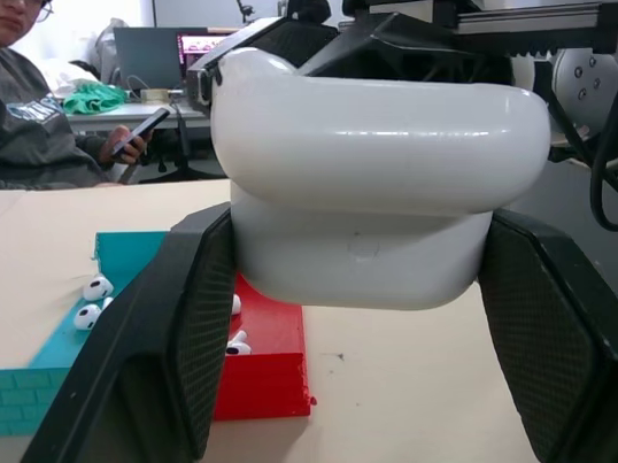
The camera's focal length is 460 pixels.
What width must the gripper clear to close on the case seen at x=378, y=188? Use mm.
Roughly 45 millimeters

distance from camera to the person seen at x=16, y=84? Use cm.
Roughly 87.7 centimeters

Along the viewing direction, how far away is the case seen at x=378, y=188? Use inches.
Roughly 2.8 inches

